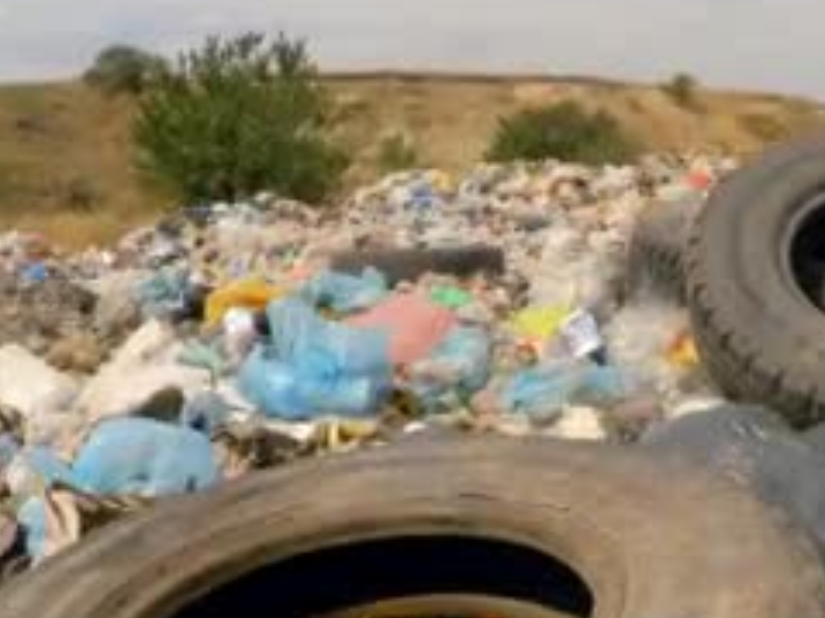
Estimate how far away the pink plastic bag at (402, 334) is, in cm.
538.3
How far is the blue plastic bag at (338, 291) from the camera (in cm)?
590.6
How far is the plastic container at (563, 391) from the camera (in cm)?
493.0
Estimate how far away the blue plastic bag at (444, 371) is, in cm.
516.6
